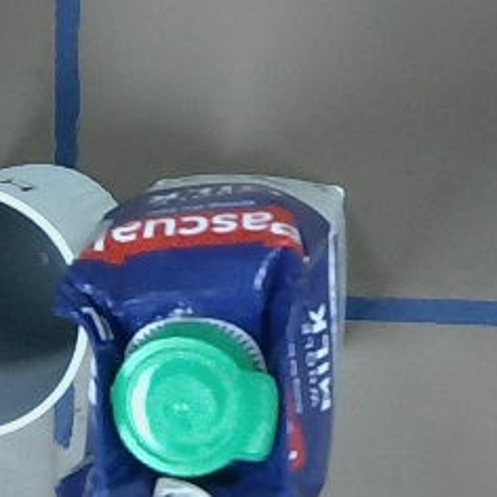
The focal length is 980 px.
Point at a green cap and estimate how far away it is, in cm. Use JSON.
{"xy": [194, 388], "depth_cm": 19.5}
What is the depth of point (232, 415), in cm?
19.5
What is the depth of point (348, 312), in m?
0.390
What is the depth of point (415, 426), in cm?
39.4
